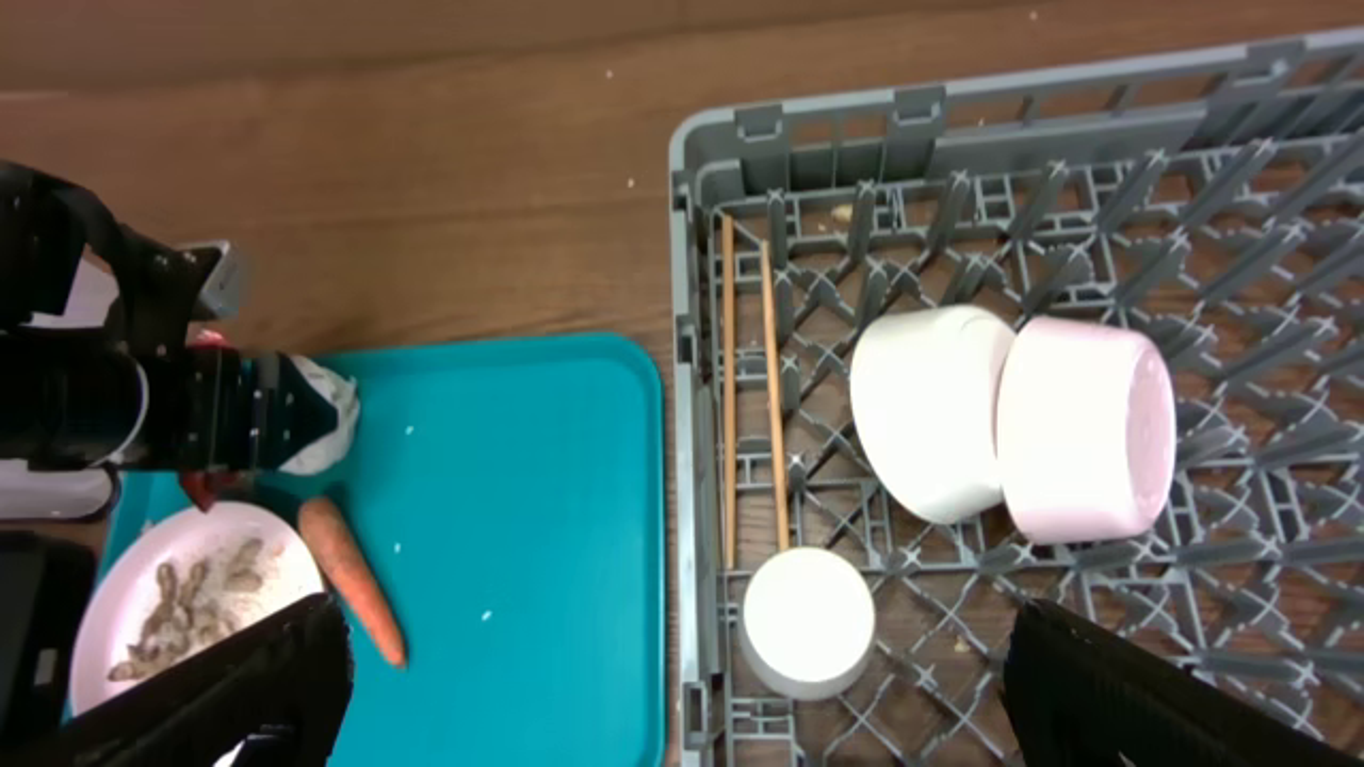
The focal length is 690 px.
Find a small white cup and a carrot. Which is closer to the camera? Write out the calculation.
Small white cup: pixel (930, 352), depth ≈ 33.9 cm
Carrot: pixel (325, 531), depth ≈ 45.8 cm
Depths: 33.9 < 45.8
Closer: small white cup
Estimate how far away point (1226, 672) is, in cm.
35.5
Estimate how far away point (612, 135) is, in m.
0.56
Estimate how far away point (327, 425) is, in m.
0.44
